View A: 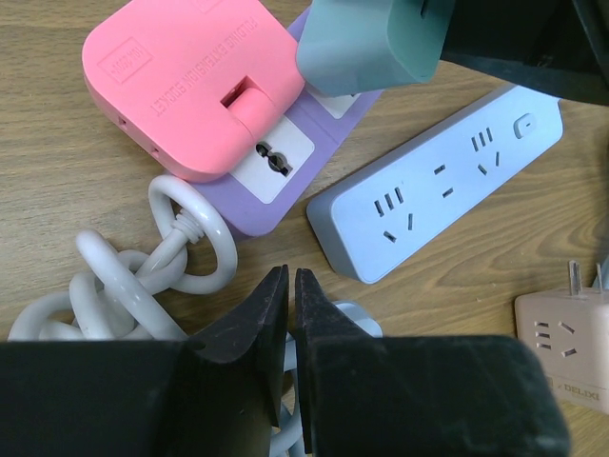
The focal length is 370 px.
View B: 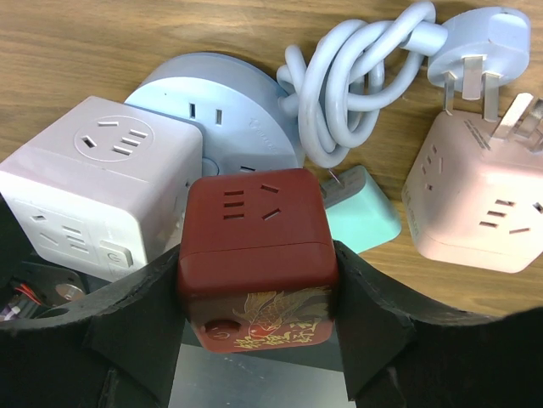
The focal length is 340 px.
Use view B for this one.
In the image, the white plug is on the left.
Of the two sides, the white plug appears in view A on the right.
